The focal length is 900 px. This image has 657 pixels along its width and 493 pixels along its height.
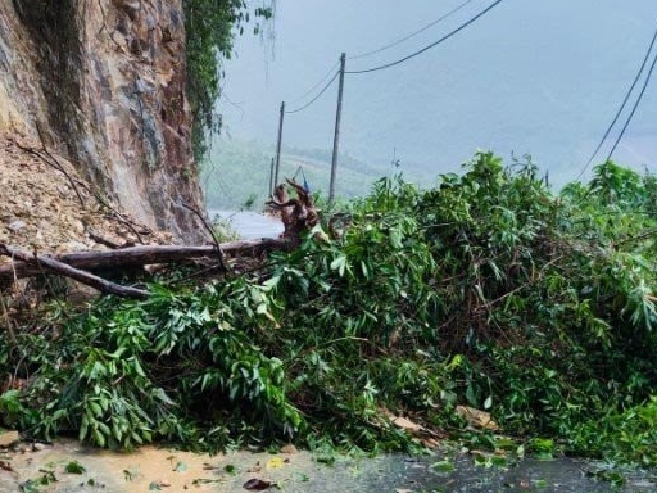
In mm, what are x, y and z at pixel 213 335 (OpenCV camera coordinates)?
(-779, 605, 6077)

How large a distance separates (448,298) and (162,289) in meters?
2.41

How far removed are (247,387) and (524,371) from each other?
235 centimetres

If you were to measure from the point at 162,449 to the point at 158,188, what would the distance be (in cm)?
797

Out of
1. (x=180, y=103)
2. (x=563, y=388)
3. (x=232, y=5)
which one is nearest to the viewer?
(x=563, y=388)

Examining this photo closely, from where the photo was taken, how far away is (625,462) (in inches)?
239

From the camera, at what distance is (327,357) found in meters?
6.63

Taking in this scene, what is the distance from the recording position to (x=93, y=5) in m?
12.1

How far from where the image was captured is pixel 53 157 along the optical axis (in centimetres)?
987

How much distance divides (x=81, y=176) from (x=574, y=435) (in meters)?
6.61

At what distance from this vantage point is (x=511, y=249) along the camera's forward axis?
7632mm

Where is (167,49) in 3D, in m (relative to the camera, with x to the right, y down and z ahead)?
(-2.56, -3.13, 14.14)

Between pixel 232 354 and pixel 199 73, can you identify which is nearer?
pixel 232 354

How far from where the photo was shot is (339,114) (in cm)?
3016

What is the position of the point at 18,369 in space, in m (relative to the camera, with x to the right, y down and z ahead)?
(-2.18, 0.86, 6.21)

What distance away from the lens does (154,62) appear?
44.8 ft

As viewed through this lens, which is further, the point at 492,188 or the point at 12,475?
the point at 492,188

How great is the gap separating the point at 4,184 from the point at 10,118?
1.44 meters

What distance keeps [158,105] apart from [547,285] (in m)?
7.83

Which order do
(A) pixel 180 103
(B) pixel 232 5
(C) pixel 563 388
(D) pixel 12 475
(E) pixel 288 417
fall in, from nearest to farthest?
(D) pixel 12 475 < (E) pixel 288 417 < (C) pixel 563 388 < (A) pixel 180 103 < (B) pixel 232 5

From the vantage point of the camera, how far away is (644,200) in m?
11.4

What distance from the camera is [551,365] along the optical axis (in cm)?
721

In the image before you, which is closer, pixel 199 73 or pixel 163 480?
pixel 163 480
